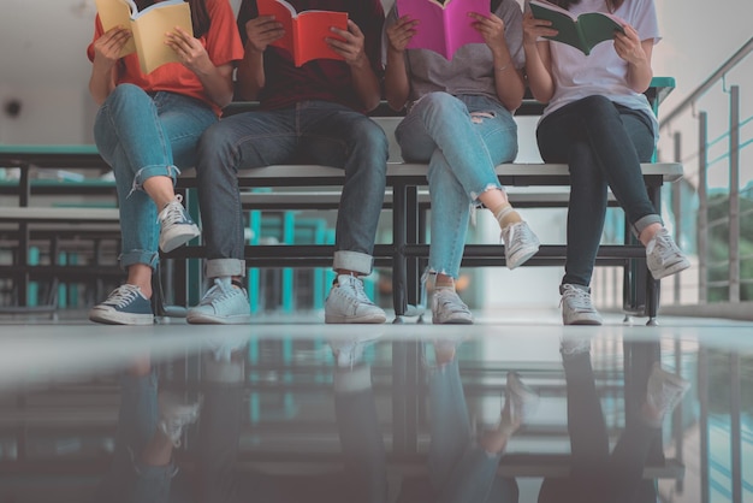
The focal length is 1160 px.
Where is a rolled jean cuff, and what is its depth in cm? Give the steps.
Position in the image: (155, 173)
Edge pixels: (134, 178), (179, 170)
Size in pixels = √((179 - 134)² + (178 - 170)²) = 46 px
Real size ≈ 10.7 cm
Distance from the camera = focal length × real size / size in pixels = 1160 × 10.7 / 46 = 269.8 cm
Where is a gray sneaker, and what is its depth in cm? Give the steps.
Position in the image: (221, 306)
Edge pixels: (187, 313), (248, 301)
Size in pixels = √((248 - 187)² + (313 - 301)²) = 62 px
Real size ≈ 14.5 cm
Distance from the camera = focal length × real size / size in pixels = 1160 × 14.5 / 62 = 271.3 cm
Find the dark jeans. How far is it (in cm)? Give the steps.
Position in the image: (292, 147)
Edge pixels: (199, 188), (386, 161)
Size in pixels = √((386 - 199)² + (188 - 161)²) = 189 px
Real size ≈ 45.5 cm
Distance from the camera = focal length × real size / size in pixels = 1160 × 45.5 / 189 = 279.3 cm
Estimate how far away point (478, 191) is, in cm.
269.7
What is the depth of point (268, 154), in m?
2.911
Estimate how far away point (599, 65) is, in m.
2.919
